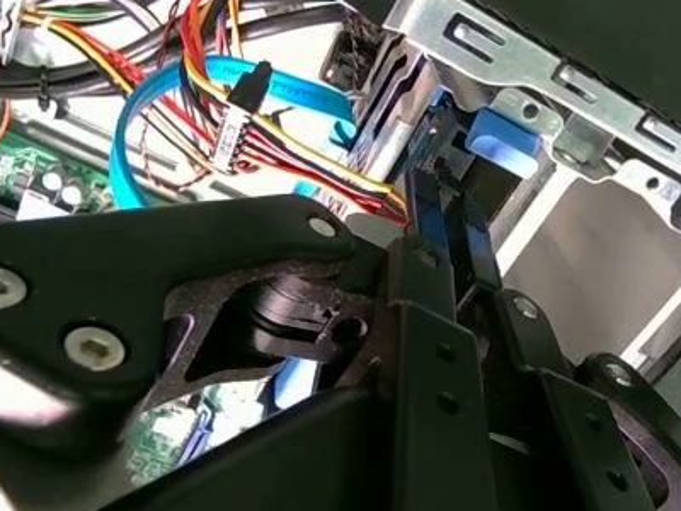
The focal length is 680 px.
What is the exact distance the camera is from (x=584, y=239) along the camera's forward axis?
25.6cm

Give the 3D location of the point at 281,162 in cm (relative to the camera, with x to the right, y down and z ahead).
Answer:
(-1.3, -2.1, 15.8)

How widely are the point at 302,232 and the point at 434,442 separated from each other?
1.80 inches

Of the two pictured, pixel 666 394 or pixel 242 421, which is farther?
pixel 242 421

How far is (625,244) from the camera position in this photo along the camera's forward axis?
0.224m

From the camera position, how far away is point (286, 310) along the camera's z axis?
0.112 m

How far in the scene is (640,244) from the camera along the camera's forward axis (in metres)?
0.213

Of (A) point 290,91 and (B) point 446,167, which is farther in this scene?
(A) point 290,91

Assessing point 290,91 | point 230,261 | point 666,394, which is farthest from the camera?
point 290,91

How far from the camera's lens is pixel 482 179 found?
0.164 m

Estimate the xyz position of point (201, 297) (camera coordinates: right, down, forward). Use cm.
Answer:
(-1.9, 0.6, 9.5)

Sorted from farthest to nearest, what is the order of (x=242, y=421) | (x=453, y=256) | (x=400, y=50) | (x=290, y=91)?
(x=242, y=421) → (x=400, y=50) → (x=290, y=91) → (x=453, y=256)

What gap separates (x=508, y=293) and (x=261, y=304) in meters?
0.049

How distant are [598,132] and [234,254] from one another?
103 mm

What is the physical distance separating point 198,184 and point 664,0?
0.767ft

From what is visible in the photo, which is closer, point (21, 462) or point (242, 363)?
point (21, 462)

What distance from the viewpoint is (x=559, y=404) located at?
9.4 centimetres

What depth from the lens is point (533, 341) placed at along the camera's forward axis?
0.381 feet

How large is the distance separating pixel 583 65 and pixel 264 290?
78 mm

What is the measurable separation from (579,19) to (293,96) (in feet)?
0.297

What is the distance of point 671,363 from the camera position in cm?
16.5

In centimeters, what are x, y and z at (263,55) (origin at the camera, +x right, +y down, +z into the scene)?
(-3.3, -8.7, 29.8)

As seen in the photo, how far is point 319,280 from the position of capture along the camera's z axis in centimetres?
11.2
